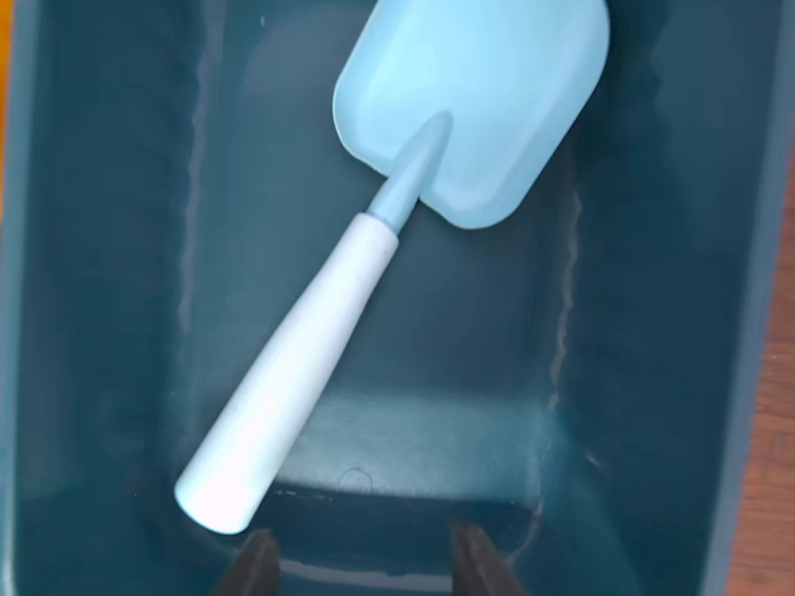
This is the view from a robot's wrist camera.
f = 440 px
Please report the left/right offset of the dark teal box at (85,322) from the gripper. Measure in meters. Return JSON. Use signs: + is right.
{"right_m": -0.077}
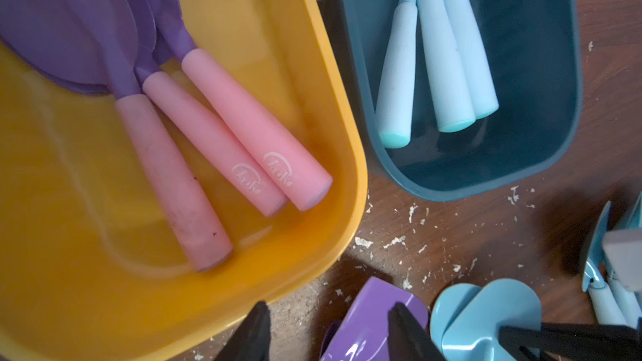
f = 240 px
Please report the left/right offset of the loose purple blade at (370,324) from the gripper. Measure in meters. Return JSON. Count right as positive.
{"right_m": 0.034}
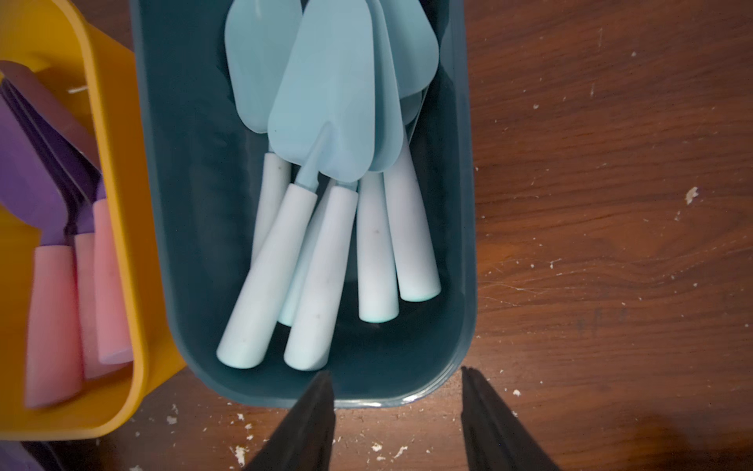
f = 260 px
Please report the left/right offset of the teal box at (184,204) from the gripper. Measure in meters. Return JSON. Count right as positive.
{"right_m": -0.119}
